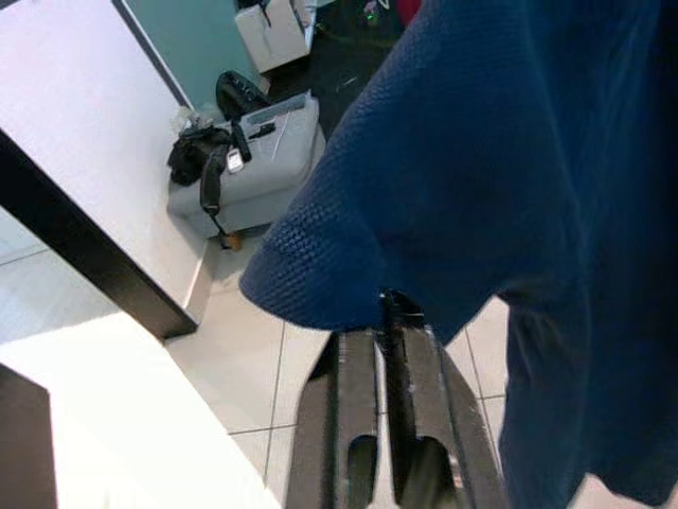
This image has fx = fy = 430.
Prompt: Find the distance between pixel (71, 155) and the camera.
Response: 42.9 inches or so.

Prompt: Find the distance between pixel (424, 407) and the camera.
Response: It's 2.8 inches away.

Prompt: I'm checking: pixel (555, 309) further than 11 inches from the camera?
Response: No.

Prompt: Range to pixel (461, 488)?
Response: Looks like 2.5 inches.

